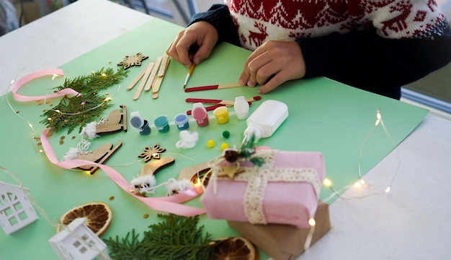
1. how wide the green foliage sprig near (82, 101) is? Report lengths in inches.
3 inches
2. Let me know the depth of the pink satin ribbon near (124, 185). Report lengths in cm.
89 centimeters
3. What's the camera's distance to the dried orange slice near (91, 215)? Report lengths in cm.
86 centimeters
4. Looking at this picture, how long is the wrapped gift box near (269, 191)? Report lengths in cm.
14 centimeters
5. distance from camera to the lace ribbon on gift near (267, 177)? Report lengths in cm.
74 centimeters
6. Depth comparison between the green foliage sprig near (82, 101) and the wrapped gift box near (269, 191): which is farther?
The green foliage sprig
